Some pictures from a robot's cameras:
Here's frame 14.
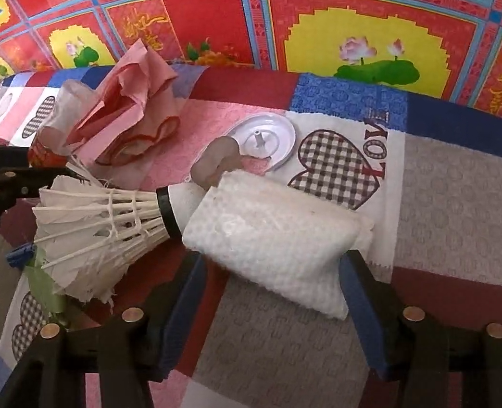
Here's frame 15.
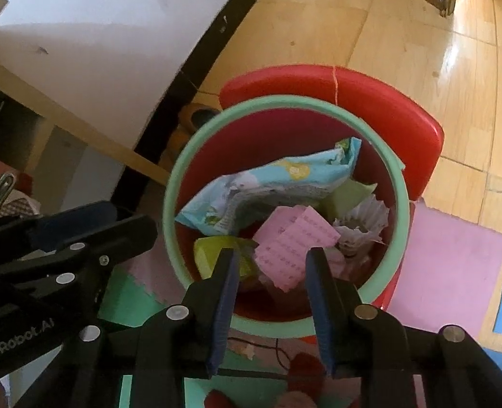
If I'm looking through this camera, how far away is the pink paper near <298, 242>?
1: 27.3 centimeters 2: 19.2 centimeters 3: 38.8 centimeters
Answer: 1: 27.3 centimeters
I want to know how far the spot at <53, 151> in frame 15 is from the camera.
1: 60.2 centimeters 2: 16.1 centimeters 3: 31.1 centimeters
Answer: 1: 60.2 centimeters
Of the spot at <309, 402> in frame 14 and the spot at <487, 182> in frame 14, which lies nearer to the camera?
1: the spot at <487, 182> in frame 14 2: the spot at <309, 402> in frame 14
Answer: 2: the spot at <309, 402> in frame 14
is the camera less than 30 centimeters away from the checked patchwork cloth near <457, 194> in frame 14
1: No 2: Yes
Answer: 2: Yes
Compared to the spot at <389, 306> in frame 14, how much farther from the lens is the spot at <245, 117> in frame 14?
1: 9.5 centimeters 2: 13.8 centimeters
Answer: 1: 9.5 centimeters
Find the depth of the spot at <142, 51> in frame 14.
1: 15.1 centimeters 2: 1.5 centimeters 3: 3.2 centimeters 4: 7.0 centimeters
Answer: 1: 15.1 centimeters
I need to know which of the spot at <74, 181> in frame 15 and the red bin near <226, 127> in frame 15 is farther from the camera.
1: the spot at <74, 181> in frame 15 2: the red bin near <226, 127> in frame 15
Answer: 1: the spot at <74, 181> in frame 15
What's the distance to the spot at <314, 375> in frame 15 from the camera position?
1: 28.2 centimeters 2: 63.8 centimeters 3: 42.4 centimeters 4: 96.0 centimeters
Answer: 2: 63.8 centimeters
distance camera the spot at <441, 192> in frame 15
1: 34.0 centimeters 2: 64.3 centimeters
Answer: 2: 64.3 centimeters
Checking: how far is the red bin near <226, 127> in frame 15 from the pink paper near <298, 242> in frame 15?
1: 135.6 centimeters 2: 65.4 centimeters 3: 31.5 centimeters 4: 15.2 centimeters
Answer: 4: 15.2 centimeters
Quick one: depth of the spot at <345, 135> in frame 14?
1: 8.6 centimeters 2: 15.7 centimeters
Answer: 2: 15.7 centimeters
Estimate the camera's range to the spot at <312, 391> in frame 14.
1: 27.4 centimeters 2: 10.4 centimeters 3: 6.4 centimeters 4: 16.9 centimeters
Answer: 2: 10.4 centimeters
